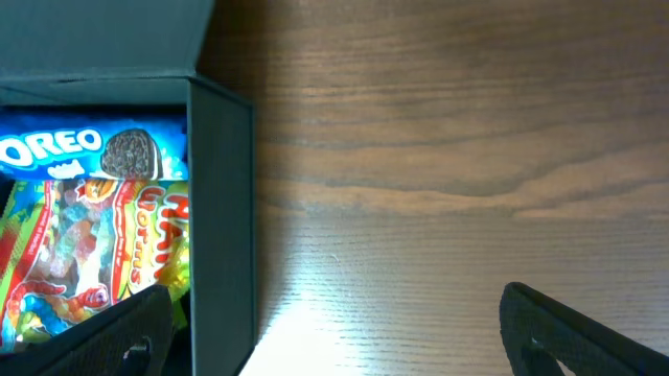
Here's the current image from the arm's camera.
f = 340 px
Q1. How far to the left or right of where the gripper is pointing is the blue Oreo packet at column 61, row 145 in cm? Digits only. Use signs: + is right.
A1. -17.2

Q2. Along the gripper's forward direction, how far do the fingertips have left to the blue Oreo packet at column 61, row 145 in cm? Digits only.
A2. 13.1

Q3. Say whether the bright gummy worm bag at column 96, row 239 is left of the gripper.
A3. Yes.

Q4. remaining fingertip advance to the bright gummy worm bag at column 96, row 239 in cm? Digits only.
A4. 12.3

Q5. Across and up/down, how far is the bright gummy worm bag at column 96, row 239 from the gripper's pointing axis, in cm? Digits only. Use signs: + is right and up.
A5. [-16.3, -5.9]

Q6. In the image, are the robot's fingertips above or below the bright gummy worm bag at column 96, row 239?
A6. Below.

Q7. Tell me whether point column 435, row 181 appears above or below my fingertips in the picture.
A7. Above.

